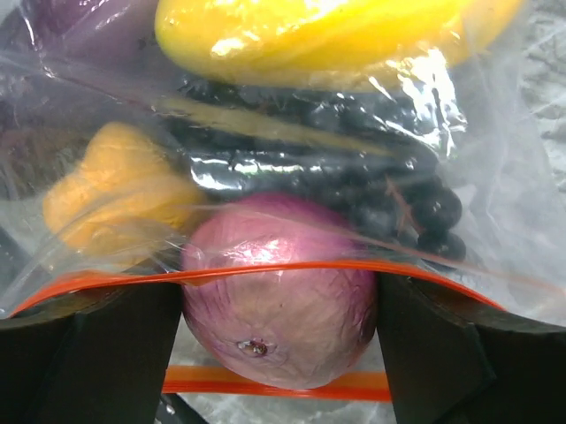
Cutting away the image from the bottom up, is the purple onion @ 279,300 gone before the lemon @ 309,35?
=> yes
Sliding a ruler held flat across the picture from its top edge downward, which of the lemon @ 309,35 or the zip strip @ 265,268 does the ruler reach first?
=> the lemon
